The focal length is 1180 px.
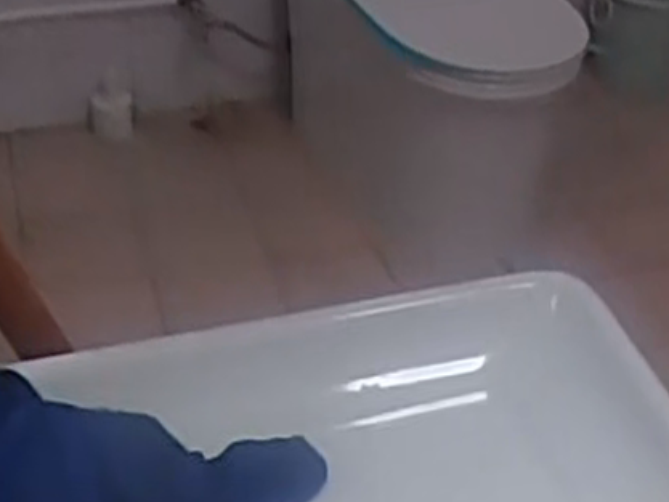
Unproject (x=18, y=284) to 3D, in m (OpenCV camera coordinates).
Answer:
(-0.203, 0.022, 0.781)

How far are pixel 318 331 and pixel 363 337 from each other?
0.025 meters

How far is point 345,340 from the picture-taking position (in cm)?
63.5

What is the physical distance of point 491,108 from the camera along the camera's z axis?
2.337m

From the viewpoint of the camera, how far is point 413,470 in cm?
58.3

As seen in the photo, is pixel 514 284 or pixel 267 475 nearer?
pixel 267 475

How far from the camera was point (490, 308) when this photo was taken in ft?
2.112

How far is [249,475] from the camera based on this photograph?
0.585 meters

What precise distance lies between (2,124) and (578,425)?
2.462m

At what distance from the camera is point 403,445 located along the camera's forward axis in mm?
594

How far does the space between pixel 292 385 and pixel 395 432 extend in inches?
2.48

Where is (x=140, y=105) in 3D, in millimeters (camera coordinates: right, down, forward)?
(-467, -353, 2901)

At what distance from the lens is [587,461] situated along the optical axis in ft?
1.894

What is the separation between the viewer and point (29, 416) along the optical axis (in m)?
0.578

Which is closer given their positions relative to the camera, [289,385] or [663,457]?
[663,457]

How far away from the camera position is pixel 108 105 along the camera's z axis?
2888 millimetres

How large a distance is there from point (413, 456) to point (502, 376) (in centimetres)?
6.5

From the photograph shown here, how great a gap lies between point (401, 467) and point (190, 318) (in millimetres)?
1908

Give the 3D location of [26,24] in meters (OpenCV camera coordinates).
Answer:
(-0.699, -0.515, 2.755)
